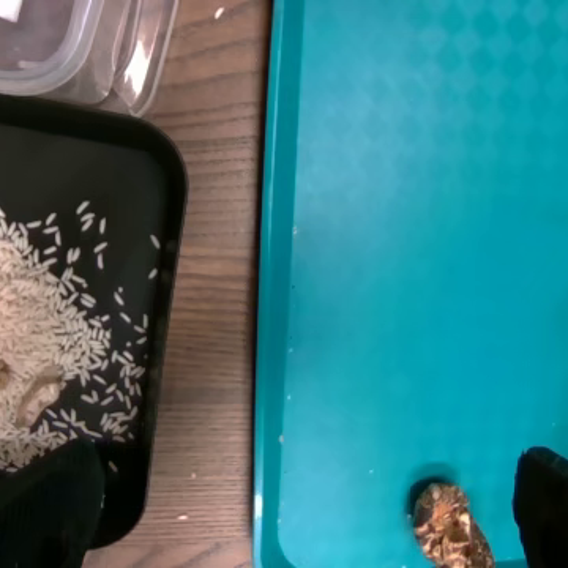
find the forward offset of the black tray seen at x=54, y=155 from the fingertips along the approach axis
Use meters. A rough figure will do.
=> 0.16m
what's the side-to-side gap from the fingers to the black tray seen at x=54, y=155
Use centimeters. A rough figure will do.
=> left 11cm
